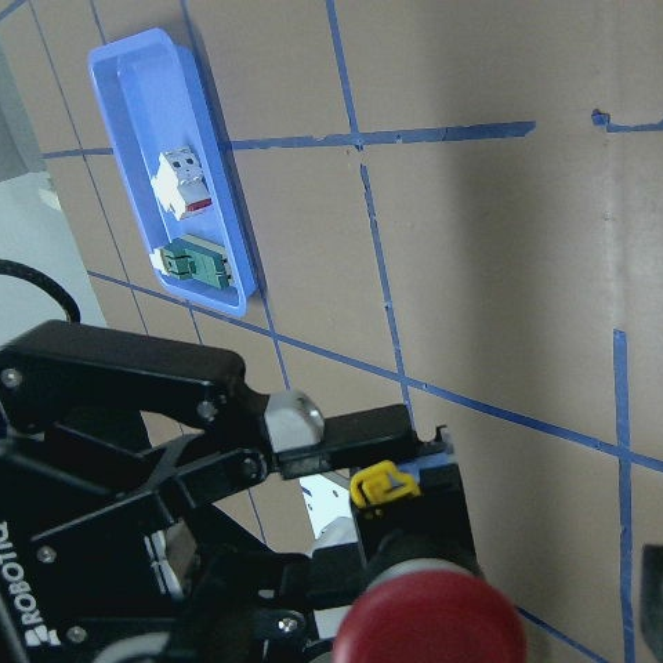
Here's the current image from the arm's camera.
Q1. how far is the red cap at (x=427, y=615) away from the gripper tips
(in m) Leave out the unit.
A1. 0.020

